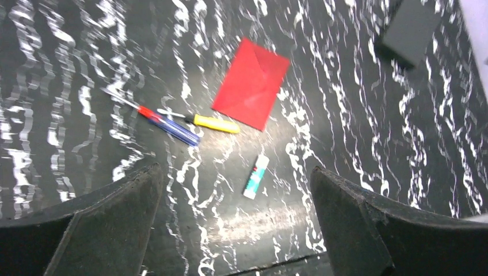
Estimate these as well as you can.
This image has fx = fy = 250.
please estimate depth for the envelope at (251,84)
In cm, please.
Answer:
Roughly 49.5 centimetres.
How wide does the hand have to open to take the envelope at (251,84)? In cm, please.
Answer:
Roughly 11.0 centimetres.
